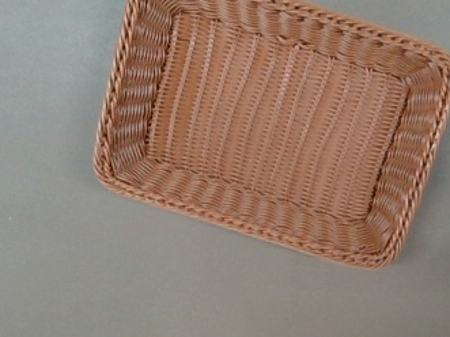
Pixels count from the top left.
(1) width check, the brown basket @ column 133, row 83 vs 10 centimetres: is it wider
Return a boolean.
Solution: true
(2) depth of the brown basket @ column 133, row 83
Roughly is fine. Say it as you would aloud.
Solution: fifty-seven centimetres
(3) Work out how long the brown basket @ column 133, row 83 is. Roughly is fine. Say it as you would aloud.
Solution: thirty-five centimetres
